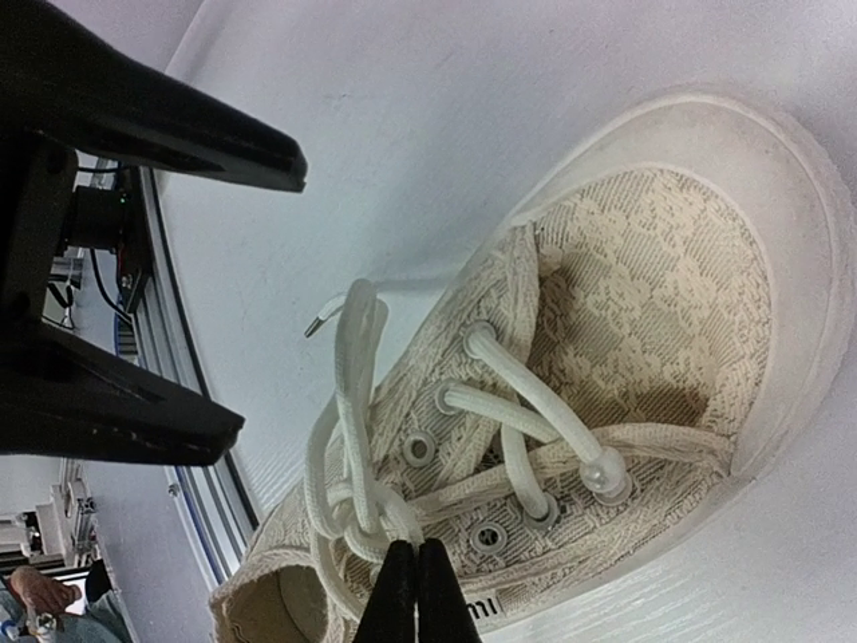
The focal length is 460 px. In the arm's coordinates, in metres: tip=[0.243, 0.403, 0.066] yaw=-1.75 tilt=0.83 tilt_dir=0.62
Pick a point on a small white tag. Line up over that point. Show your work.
Small white tag: at (486, 603)
Where the gripper would land: (428, 553)
Gap right in the image ≈ 0.008 m
Gap up in the image ≈ -0.017 m
Image right, in the arm's axes = (cos(yaw), sin(yaw)) = (cos(-1.75), sin(-1.75)) = (-0.178, -0.984)
Image up, in the arm's axes = (-sin(yaw), cos(yaw)) = (0.984, -0.178)
Move = gap right × image right + gap up × image up = 0.008 × (-0.178, -0.984) + (-0.017) × (0.984, -0.178) = (-0.018, -0.005) m
New position = tip + move = (0.243, 0.403) + (-0.018, -0.005) = (0.225, 0.398) m
Length of the move = √((-0.018)² + (-0.005)²) = 0.019 m
Lined up before moving (within 0.02 m)? 0.019 < 0.02, so yes
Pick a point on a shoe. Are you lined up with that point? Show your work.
Shoe: at (632, 347)
Where the gripper would land: (428, 553)
Gap right in the image ≈ 0.037 m
Gap up in the image ≈ 0.045 m
Image right, in the arm's axes = (cos(yaw), sin(yaw)) = (cos(-1.75), sin(-1.75)) = (-0.178, -0.984)
Image up, in the arm's axes = (-sin(yaw), cos(yaw)) = (0.984, -0.178)
Move = gap right × image right + gap up × image up = 0.037 × (-0.178, -0.984) + 0.045 × (0.984, -0.178) = (0.038, -0.044) m
New position = tip + move = (0.243, 0.403) + (0.038, -0.044) = (0.281, 0.359) m
Length of the move = √(0.038² + (-0.044)²) = 0.058 m
Lined up (within 0.02 m)? 0.058 ≥ 0.02, so no
